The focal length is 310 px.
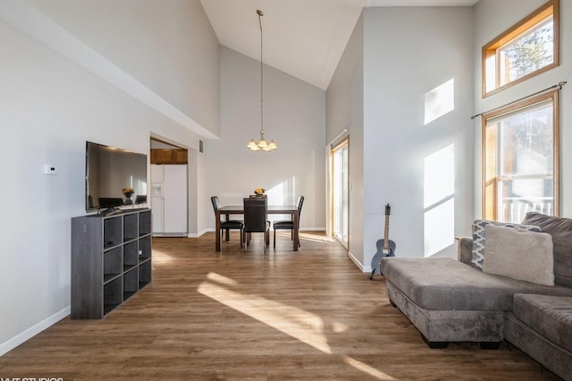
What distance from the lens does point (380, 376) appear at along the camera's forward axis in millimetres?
1955

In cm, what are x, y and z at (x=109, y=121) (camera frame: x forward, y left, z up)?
(355, 202, 79)

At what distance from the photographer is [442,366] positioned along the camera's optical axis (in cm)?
206

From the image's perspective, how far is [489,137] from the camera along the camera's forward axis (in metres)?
4.00

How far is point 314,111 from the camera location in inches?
314

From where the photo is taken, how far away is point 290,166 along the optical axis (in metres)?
8.02

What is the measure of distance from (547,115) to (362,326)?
9.06 feet

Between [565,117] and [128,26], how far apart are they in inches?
175

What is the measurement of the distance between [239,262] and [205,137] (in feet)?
12.8

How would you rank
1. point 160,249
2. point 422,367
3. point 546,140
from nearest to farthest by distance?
point 422,367
point 546,140
point 160,249

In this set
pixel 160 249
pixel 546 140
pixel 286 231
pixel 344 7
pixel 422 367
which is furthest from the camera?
pixel 286 231

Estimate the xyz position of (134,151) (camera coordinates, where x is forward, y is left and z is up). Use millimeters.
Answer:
(3848, 1881, 476)

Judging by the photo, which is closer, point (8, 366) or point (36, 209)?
point (8, 366)

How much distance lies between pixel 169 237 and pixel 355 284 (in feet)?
16.2

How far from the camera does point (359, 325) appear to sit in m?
2.66

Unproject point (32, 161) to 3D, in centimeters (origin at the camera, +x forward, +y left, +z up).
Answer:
(248, 203, 23)

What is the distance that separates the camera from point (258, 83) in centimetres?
798

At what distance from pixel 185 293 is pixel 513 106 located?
420cm

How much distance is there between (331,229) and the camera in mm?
7357

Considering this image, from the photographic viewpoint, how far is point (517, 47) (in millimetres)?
3594

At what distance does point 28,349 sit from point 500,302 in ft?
11.3

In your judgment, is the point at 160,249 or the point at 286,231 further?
the point at 286,231

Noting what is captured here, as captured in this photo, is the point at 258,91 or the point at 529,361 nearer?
the point at 529,361
